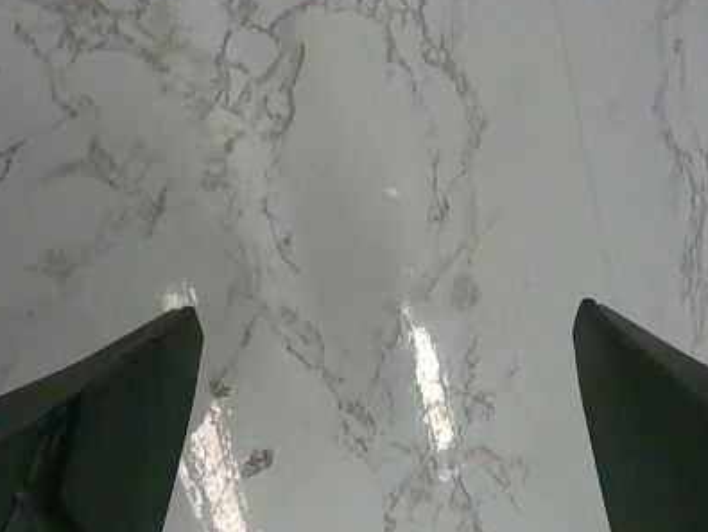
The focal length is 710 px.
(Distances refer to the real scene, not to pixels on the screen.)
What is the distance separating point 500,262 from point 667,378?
0.16 m

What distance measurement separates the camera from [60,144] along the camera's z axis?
0.600ft

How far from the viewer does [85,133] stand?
18.6 cm

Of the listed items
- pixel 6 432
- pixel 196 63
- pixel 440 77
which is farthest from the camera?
pixel 440 77

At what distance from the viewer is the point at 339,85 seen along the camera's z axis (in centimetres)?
22.7

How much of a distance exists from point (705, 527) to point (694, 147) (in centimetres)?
28.6

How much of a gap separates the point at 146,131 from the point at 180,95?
0.049ft

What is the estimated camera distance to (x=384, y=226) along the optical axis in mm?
234

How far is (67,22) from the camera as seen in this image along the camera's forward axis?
0.18 metres

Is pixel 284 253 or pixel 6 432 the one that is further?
pixel 284 253

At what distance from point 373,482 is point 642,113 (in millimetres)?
204

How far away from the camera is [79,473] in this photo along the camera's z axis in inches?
3.77

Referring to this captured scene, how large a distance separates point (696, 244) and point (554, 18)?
0.431ft

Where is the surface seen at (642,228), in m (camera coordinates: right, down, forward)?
(0.129, -0.017, 0.307)

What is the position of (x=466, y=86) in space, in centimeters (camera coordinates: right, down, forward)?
(4.2, -6.6, 25.6)

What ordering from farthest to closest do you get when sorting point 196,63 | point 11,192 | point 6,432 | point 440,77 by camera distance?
point 440,77, point 196,63, point 11,192, point 6,432

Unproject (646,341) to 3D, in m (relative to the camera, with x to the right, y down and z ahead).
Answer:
(0.051, 0.013, 0.120)

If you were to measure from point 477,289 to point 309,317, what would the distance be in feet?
0.23

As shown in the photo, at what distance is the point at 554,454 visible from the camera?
0.893ft

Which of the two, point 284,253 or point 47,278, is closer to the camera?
point 47,278

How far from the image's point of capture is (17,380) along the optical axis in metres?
0.18

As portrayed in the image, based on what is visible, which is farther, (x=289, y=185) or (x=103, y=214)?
(x=289, y=185)

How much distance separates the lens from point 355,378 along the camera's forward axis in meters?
0.23
